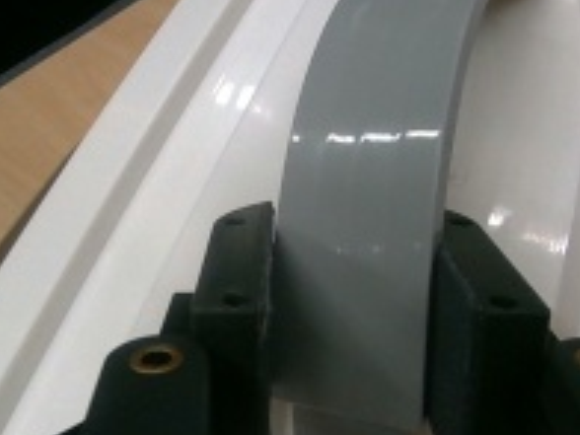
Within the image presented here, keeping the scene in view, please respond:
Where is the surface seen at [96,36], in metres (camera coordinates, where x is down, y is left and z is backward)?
(-0.154, 0.165, -0.546)

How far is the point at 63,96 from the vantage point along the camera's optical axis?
496 millimetres

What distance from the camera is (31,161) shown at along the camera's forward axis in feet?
1.476

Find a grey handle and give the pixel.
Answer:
(392,155)

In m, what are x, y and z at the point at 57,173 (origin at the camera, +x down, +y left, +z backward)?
(-0.030, 0.160, -0.438)

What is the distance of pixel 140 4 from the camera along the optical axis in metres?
0.572

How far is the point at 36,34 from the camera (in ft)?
2.250

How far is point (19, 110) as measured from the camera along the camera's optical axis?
0.490 m

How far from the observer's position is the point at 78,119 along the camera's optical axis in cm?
47.4

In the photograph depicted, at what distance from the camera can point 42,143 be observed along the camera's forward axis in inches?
18.17

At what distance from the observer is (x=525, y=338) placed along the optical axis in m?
0.072
